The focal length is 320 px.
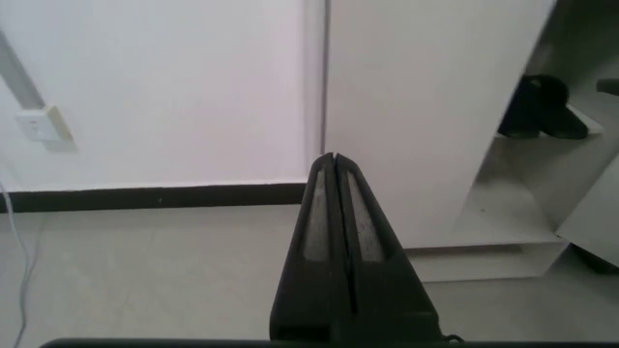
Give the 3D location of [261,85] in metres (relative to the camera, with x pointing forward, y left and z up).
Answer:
(0.701, 0.100, 0.211)

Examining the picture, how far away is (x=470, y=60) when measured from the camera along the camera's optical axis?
404 millimetres

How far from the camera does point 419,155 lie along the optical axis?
0.499 meters

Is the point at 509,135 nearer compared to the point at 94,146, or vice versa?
the point at 509,135

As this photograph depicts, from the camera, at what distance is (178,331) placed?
66.8cm

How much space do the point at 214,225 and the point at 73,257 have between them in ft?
1.156

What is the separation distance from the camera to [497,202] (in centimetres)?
75.1

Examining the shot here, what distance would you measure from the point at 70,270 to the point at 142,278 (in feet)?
0.615

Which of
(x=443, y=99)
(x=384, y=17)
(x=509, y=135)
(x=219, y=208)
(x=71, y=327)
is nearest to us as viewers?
(x=384, y=17)

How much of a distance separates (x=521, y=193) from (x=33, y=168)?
1242 mm

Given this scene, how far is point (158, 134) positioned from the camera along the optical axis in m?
0.758

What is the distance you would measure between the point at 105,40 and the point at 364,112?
0.559 metres

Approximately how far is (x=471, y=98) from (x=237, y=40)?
0.463m

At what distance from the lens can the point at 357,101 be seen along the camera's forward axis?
428 mm

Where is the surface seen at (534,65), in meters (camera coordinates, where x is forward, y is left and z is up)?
(0.710, -0.531, 0.266)

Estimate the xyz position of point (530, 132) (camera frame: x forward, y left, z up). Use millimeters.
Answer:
(554, -406, 84)

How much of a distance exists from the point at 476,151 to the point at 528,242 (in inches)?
13.31

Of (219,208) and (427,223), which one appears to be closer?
(427,223)

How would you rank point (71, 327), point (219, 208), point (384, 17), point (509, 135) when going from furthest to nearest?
point (219, 208)
point (71, 327)
point (509, 135)
point (384, 17)

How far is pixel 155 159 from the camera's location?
0.797m

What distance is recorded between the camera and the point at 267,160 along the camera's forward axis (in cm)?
82.2

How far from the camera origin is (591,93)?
23.18 inches
